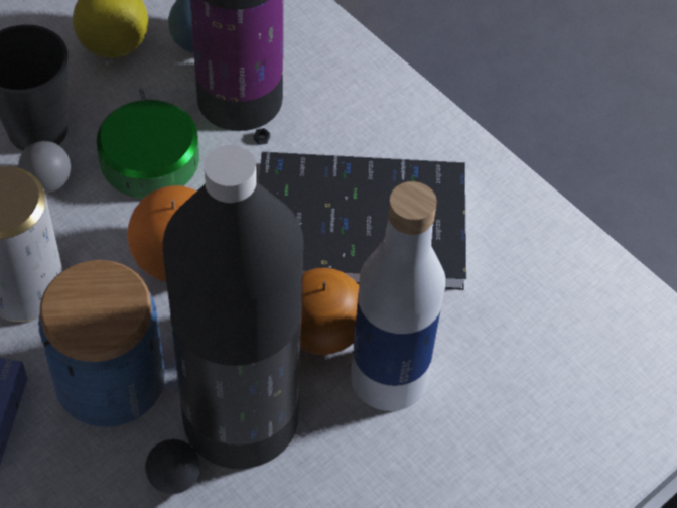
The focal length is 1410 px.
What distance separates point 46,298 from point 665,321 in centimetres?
48.9

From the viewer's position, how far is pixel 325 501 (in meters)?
1.04

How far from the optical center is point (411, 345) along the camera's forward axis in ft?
3.28

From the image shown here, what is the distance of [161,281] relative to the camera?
113.8cm

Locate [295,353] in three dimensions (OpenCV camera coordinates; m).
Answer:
(-0.029, 0.067, 0.960)

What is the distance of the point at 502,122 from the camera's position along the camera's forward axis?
2326mm

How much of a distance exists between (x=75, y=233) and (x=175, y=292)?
307 mm

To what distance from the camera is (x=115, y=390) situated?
39.90 inches

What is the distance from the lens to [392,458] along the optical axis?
1.06 meters

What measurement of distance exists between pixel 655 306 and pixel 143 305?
1.378ft

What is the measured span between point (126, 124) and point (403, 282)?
0.35 m

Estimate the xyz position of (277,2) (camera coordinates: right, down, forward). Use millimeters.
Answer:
(-49, -200, 1125)

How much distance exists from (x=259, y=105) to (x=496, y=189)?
214 mm

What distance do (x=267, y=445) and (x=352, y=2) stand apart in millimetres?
1552

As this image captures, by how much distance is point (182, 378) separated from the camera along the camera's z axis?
975 mm

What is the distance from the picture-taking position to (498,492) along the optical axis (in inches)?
41.14

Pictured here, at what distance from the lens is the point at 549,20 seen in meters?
2.46

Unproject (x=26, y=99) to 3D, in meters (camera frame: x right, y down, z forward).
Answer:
(-0.251, -0.124, 1.133)
